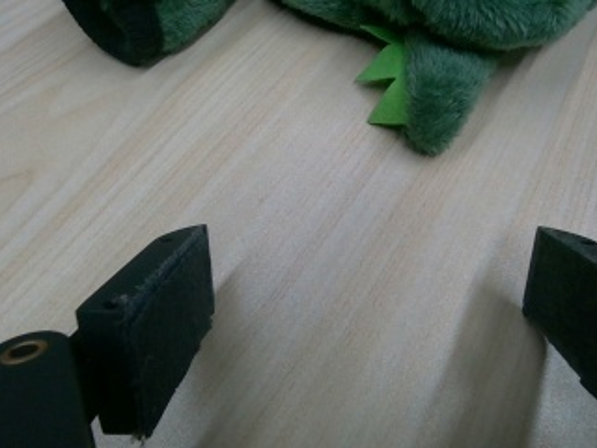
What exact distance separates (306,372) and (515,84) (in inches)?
4.65

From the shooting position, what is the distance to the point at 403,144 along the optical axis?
12.6 centimetres

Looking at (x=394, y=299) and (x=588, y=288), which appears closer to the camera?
(x=588, y=288)

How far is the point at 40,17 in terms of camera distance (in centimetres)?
16.7

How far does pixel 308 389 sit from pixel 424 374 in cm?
2.8

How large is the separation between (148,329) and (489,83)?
0.13m

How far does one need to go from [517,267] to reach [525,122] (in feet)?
0.17

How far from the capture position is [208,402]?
0.10 m

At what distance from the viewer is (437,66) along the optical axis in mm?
115

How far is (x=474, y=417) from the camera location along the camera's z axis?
0.09 metres

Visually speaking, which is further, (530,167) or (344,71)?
(344,71)

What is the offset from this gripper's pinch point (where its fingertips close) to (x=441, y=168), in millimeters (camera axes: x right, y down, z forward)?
(24, -24, 9)

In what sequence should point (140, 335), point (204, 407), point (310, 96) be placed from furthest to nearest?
point (310, 96) > point (204, 407) > point (140, 335)

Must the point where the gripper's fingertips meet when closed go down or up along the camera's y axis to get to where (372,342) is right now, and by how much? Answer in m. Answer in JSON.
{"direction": "down", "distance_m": 0.022}

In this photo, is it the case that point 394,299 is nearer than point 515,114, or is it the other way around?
point 394,299

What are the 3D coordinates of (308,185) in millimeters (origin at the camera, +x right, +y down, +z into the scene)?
(3, -11, 121)

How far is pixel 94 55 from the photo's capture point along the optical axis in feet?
0.51

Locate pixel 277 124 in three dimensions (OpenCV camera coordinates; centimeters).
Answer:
(-0.7, -3.3, 13.3)

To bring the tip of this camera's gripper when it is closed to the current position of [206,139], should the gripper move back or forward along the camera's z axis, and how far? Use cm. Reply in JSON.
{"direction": "forward", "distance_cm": 2.0}

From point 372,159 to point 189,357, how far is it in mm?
77

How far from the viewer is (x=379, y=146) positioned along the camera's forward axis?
0.414ft

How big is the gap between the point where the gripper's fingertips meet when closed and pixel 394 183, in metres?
0.02

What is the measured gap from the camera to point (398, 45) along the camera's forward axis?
134 millimetres

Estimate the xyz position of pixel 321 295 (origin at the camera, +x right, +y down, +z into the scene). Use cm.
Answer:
(0.6, 1.9, 10.5)

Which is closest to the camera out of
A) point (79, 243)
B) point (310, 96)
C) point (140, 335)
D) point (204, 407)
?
point (140, 335)

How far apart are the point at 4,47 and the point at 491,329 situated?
192mm

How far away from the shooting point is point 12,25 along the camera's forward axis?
166mm
